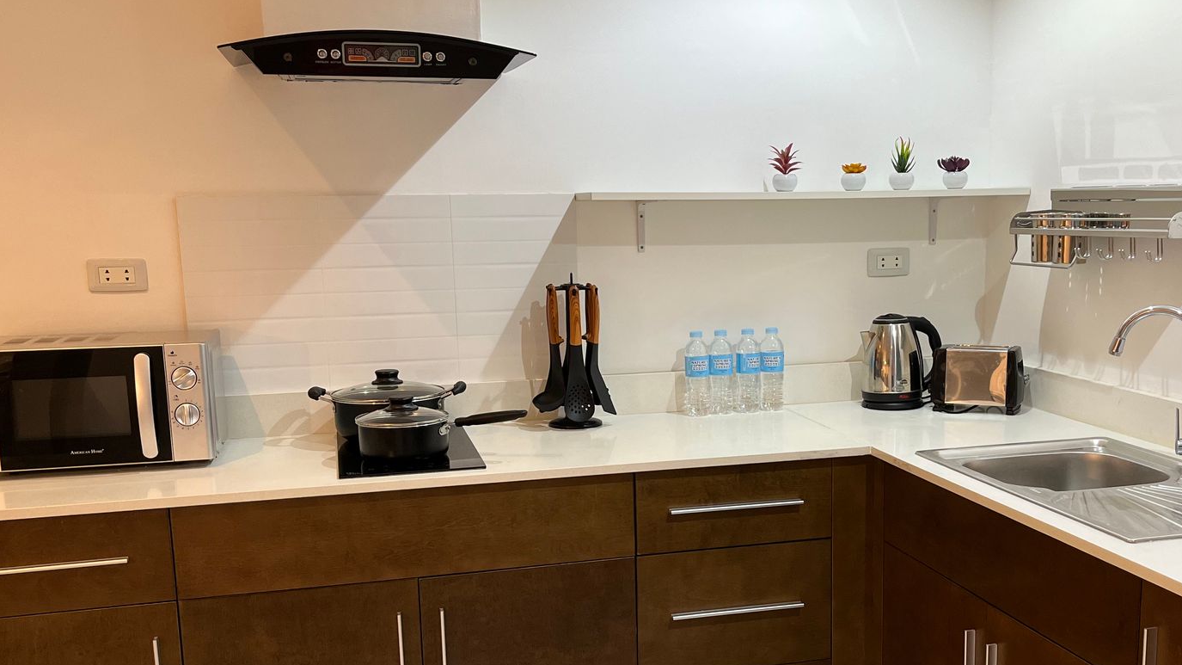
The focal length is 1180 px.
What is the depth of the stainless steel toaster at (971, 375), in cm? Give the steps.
Opposite edges: (929, 380), (1026, 380)
Physical size ≈ 25.0 cm
Size in pixels = 1026 − 929 = 97 px
Distance from the camera = focal length × physical size / size in pixels = 1180 × 25.0 / 97 = 304.1 cm
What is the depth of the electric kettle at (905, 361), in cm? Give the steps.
Opposite edges: (896, 313), (896, 410)
Physical size ≈ 25.6 cm
Size in pixels = 410 − 313 = 97 px
Distance from the camera = focal length × physical size / size in pixels = 1180 × 25.6 / 97 = 311.4 cm
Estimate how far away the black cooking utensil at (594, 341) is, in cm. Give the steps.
Opposite edges: (586, 284), (604, 412)
Physical size ≈ 31.8 cm
Size in pixels = √((604 − 586)² + (412 − 284)²) = 129 px
Distance from the camera = focal length × physical size / size in pixels = 1180 × 31.8 / 129 = 290.9 cm
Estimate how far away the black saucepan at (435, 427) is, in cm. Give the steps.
Opposite edges: (356, 429), (525, 415)
Physical size ≈ 35.8 cm
Size in pixels = √((525 − 356)² + (429 − 415)²) = 170 px
Distance from the camera = focal length × physical size / size in pixels = 1180 × 35.8 / 170 = 248.5 cm
